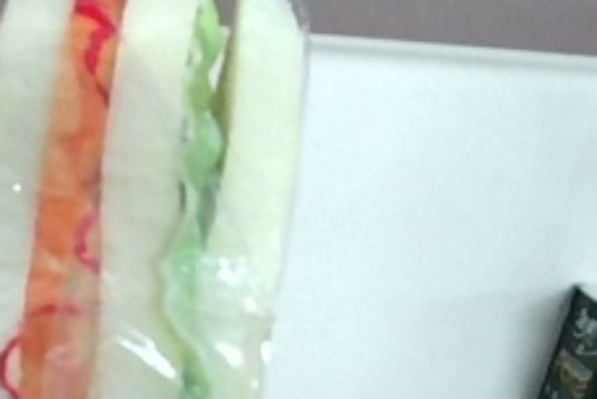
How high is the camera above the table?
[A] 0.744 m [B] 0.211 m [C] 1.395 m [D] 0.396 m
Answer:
D
